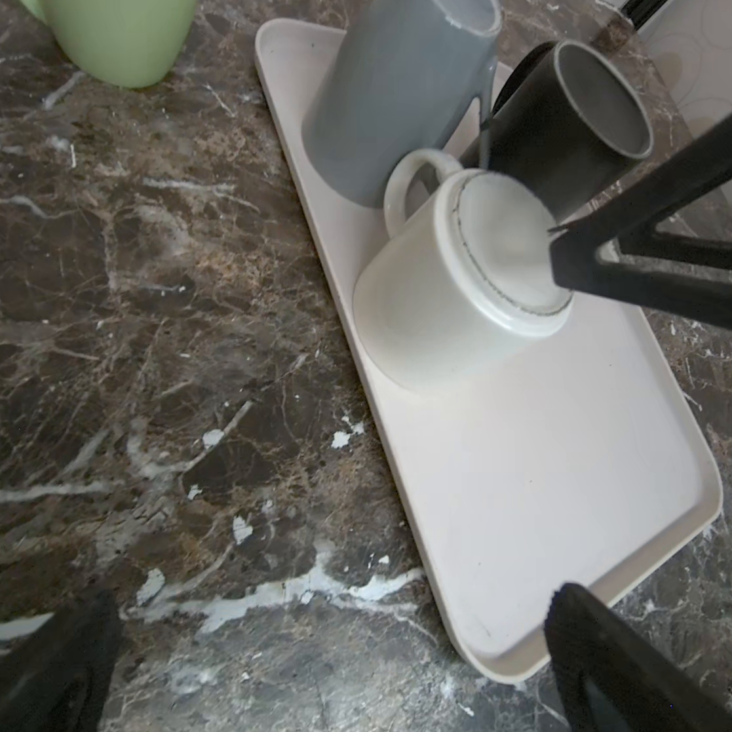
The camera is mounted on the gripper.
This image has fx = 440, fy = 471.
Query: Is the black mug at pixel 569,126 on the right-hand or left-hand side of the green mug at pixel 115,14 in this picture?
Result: right
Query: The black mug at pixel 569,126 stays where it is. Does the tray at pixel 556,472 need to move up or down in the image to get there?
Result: up
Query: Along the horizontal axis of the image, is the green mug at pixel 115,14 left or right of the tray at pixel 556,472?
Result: left
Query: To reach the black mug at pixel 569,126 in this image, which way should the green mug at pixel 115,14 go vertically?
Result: down
